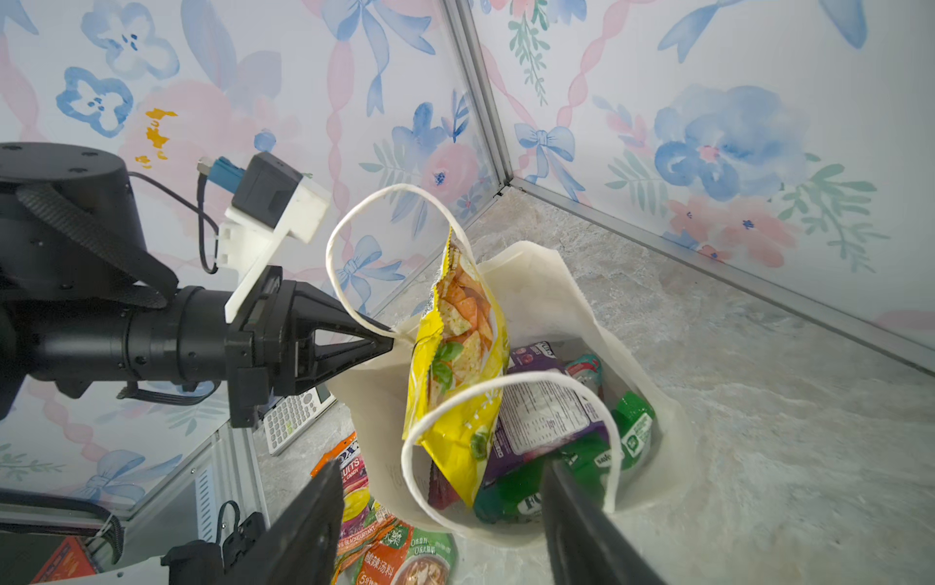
Is my end effector aligned on the yellow packet at pixel (462, 344) inside 20 millimetres? (yes/no)
Answer: No.
Along the gripper's pointing direction, how far is the fingertip plane from the yellow packet at pixel (462, 344), in millimetres? A rough figure will do. Write numbers in words.
Answer: One hundred six millimetres.
